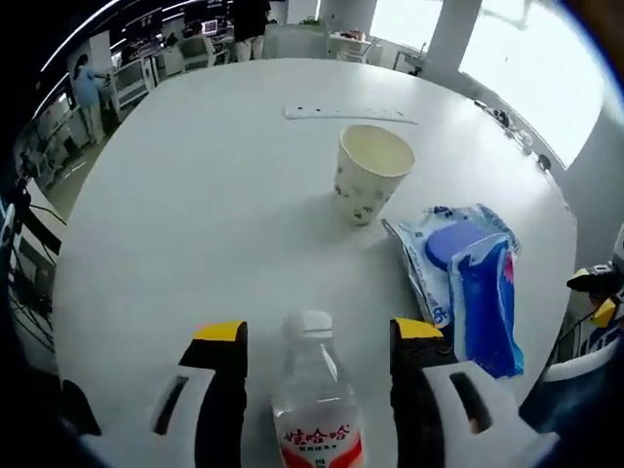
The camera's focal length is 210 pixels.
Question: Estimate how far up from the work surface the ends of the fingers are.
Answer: 3.7 cm

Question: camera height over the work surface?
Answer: 16.9 cm

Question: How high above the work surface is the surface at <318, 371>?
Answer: 4.8 cm

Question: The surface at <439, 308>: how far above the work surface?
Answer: 3.4 cm

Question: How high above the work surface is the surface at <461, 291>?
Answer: 4.7 cm

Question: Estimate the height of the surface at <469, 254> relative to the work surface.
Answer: 5.9 cm

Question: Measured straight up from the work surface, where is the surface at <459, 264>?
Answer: 5.2 cm

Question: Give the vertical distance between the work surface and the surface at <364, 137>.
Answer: 7.3 cm

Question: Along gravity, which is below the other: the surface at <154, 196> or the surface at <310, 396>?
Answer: the surface at <154, 196>

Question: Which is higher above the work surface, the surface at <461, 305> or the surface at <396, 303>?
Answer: the surface at <461, 305>

